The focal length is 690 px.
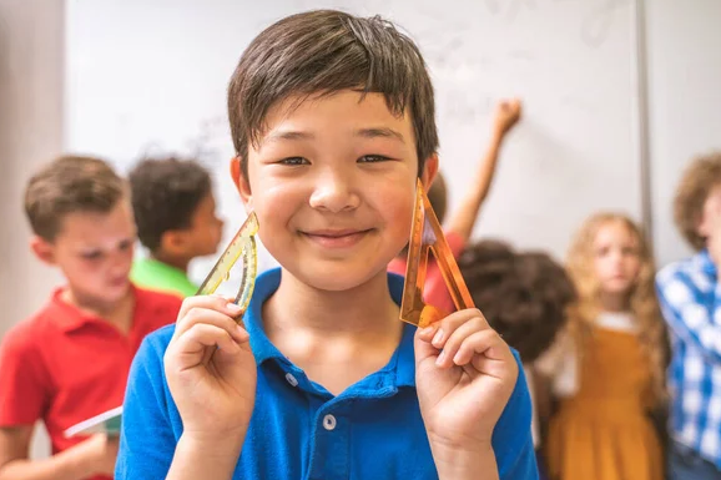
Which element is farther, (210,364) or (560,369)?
(560,369)

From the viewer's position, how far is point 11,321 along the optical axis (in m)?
1.91

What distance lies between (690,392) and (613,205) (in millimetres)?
550

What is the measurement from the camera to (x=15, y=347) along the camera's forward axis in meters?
1.17

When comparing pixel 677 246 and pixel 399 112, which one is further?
pixel 677 246

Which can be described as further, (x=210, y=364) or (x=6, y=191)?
(x=6, y=191)

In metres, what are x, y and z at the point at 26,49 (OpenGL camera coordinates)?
(-0.94, 0.54, -1.94)

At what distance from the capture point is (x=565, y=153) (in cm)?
201

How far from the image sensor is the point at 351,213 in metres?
0.67

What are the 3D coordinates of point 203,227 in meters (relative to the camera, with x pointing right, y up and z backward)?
(-0.38, 0.03, -1.66)

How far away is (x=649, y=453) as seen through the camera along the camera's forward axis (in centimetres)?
185

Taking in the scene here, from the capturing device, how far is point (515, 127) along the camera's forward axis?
6.66 ft

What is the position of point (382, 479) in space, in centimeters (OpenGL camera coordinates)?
(2, -23, -67)

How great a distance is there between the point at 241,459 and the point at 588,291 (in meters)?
1.46

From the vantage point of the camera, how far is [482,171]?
1.89 m

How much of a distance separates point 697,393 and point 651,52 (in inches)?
37.7

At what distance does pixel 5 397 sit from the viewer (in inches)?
44.9

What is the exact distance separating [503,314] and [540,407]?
44 centimetres

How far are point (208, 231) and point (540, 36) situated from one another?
1.10 m

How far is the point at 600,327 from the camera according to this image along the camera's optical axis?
193cm

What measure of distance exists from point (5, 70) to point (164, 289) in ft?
2.93
